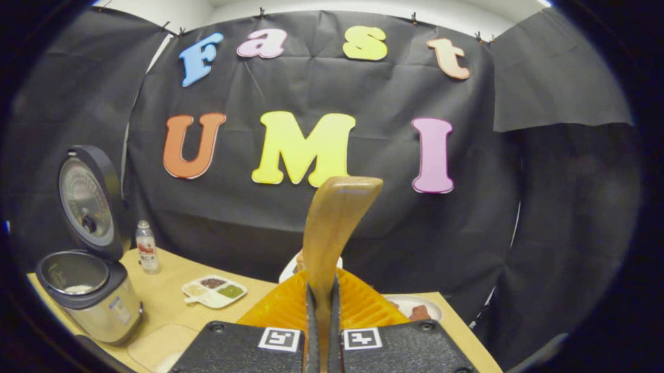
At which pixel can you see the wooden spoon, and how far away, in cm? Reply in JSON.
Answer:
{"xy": [335, 228], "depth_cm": 9.4}

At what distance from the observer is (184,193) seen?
68.9 centimetres

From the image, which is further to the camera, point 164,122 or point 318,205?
point 164,122

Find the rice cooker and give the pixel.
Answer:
(90, 294)

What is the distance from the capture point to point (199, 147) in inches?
27.52

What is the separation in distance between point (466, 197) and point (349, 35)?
0.889 metres

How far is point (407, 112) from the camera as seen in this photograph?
707 millimetres

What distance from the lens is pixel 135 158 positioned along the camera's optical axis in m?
0.660

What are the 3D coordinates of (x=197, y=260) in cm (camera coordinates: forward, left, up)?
(69.7, 53.3, -34.0)

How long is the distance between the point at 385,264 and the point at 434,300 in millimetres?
241

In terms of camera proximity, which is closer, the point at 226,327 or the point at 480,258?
the point at 226,327

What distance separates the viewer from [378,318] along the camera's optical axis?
78 mm

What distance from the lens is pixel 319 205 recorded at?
0.091 metres

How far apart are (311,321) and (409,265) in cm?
73.7

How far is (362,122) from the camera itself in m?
0.722

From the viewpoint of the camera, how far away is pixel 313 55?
2.373 feet

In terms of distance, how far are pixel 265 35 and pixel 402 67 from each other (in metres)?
0.626

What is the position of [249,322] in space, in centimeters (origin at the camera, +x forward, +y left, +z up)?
(7.2, 3.5, -6.8)

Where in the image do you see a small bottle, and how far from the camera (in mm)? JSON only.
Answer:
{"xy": [146, 246], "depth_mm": 423}

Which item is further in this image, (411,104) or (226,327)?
(411,104)
